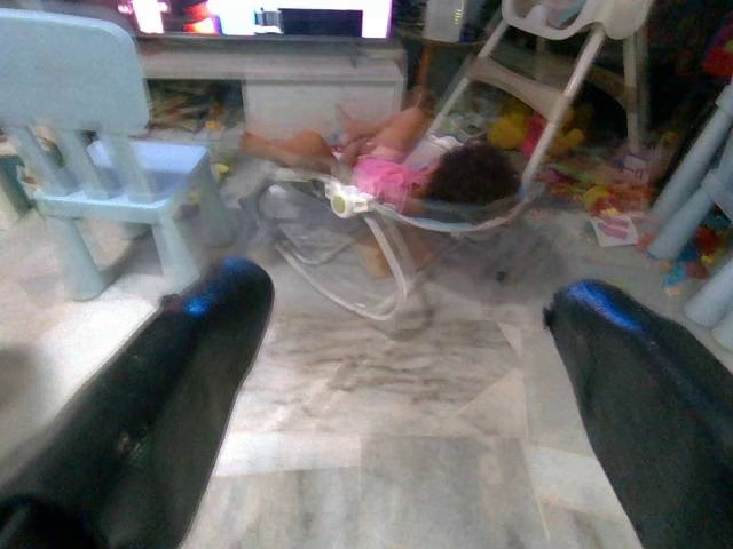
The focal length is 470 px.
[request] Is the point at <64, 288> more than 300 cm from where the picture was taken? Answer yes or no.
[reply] no
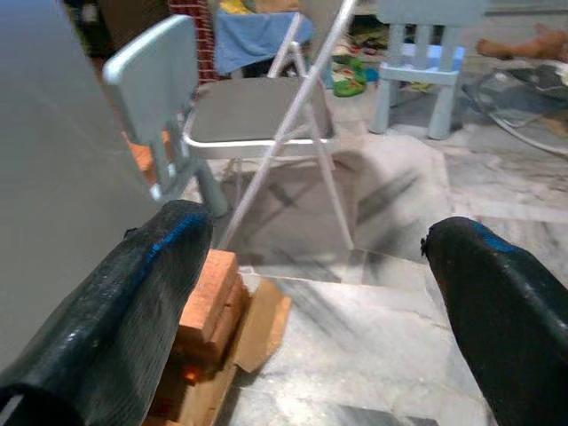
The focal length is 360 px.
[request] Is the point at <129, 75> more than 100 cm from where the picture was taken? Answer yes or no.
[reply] no
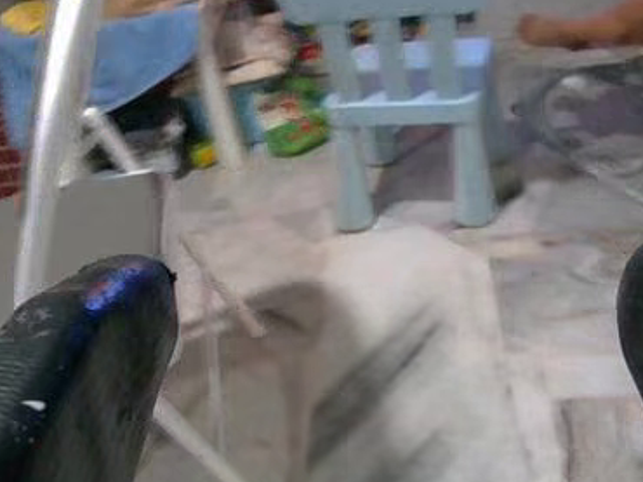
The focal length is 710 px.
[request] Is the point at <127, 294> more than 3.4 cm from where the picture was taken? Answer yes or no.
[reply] yes
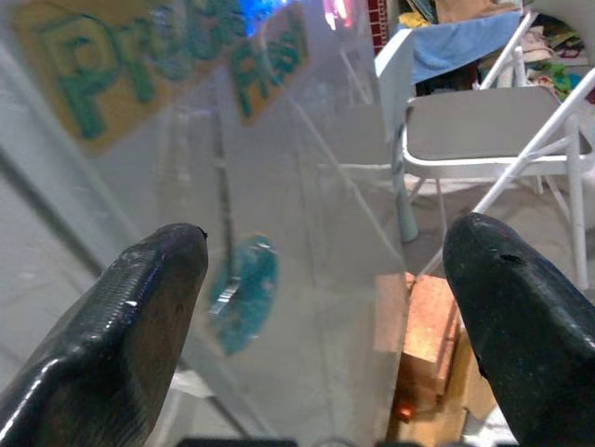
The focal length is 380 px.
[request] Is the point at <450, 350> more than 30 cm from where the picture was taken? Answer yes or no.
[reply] yes
